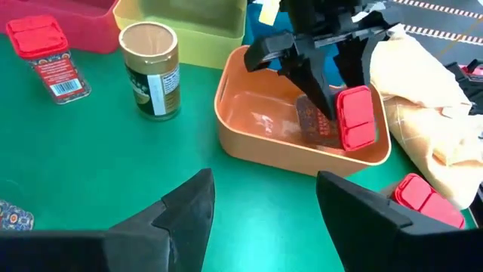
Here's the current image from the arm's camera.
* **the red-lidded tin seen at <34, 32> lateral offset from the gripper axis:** Left by 24.7 cm
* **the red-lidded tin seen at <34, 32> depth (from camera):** 26.9 cm
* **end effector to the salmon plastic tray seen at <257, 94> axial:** 28.5 cm
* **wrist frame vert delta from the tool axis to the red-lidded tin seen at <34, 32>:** Up by 7.1 cm
